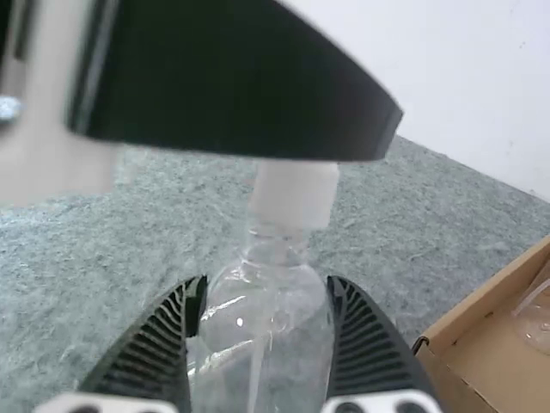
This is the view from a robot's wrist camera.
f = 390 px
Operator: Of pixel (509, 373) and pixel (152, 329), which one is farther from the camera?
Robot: Comparing how far pixel (152, 329) and pixel (509, 373) are from the camera, the farther is pixel (509, 373).
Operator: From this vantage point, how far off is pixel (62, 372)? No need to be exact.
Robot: The distance from the camera to pixel (62, 372) is 207 millimeters.
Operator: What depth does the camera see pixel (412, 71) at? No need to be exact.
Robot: Along the camera's viewing axis, pixel (412, 71) is 447 millimeters out.
